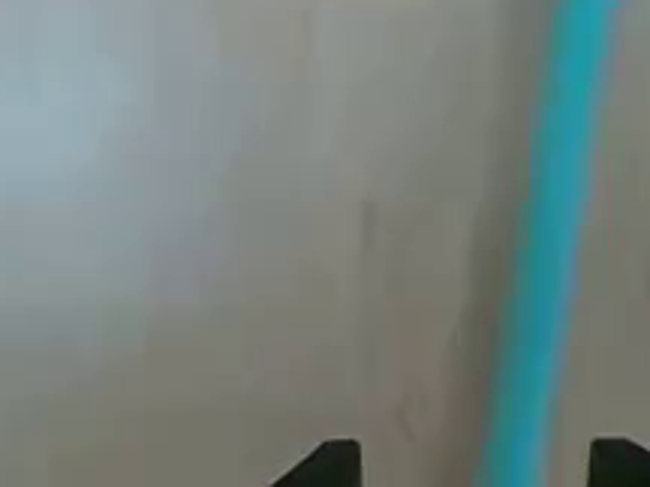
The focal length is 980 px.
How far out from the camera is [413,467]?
0.413 ft

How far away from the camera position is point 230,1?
0.127 meters

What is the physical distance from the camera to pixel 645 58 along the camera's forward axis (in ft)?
0.413

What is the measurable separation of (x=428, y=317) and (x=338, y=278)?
1.3 cm

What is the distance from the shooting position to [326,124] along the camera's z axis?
126mm

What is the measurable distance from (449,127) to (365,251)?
19mm

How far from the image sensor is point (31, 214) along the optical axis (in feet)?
0.415

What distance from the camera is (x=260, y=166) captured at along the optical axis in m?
0.126

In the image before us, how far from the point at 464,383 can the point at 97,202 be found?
0.172 feet

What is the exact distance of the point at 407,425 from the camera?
126 mm

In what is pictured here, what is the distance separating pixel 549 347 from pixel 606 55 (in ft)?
0.126

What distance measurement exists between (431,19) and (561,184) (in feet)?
0.088

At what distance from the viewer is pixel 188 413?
126 mm

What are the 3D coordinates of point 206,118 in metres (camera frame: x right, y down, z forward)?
(-0.015, -0.016, 0.126)

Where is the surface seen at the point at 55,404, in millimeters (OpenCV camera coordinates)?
(-34, 21, 126)

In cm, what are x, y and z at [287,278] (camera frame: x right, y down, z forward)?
(-0.5, 0.5, 12.6)

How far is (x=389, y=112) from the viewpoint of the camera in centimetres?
12.6
